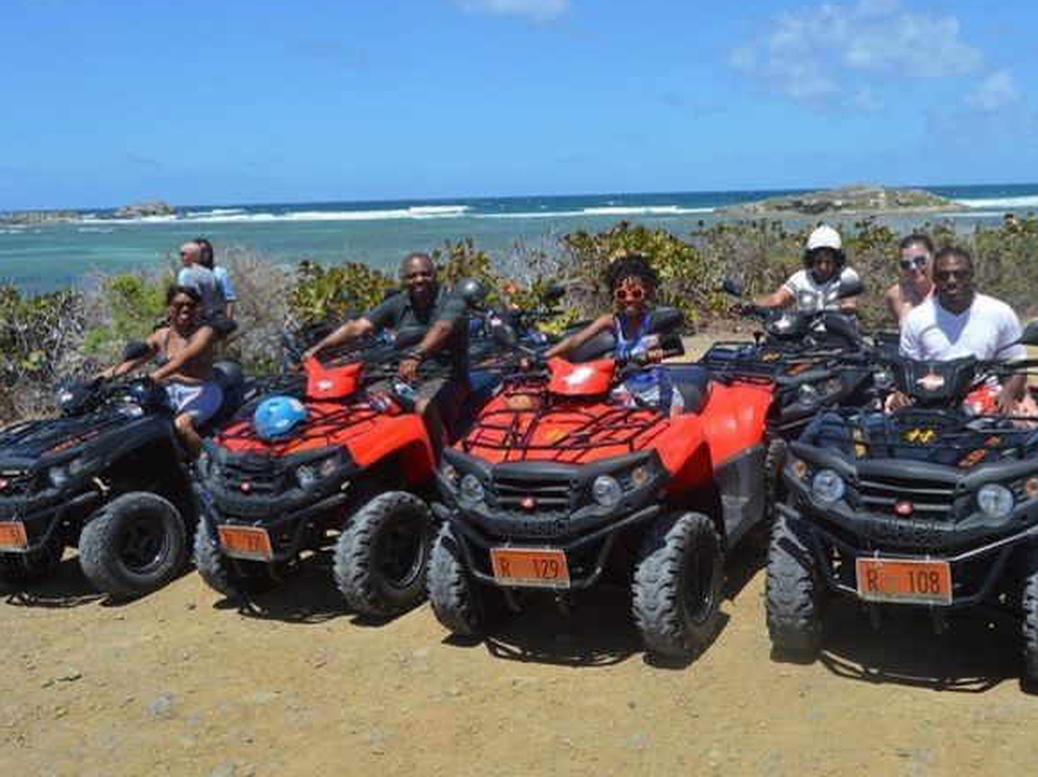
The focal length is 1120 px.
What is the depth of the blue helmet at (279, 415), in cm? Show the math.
Edges: (252, 417), (307, 417)
Physical size ≈ 29.0 cm
Apparent size = 307 - 252 = 55 px
Distance = focal length * physical size / apparent size = 1120 * 29.0 / 55 = 590.5 cm
